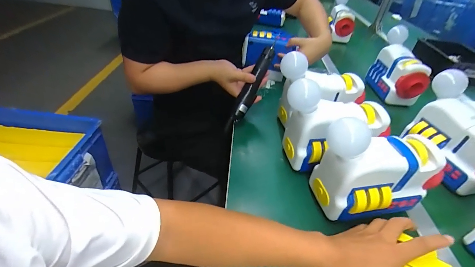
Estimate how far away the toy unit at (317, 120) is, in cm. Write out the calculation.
Edges: (285, 124), (390, 124)
Physical size ≈ 21.9 cm
Size in pixels = 390 − 285 = 105 px
Focal length ≈ 240 px
Depth = focal length × physical size ÷ size in pixels = 240 × 21.9 ÷ 105 = 50.1 cm
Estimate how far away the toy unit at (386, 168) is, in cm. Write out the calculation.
Edges: (312, 169), (444, 168)
Physical size ≈ 23.1 cm
Size in pixels = √((444 − 312)² + (169 − 168)²) = 132 px
Depth = focal length × physical size ÷ size in pixels = 240 × 23.1 ÷ 132 = 42.0 cm
